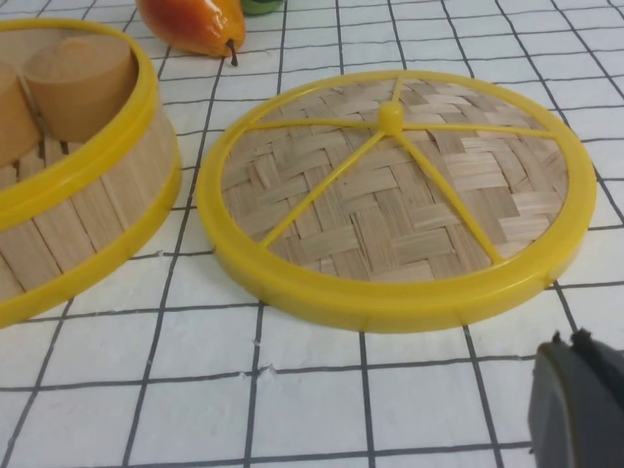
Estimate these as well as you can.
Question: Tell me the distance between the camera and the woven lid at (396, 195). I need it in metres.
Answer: 0.290

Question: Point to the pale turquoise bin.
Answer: Not in the image

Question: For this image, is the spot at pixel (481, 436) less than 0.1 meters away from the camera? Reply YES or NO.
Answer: NO

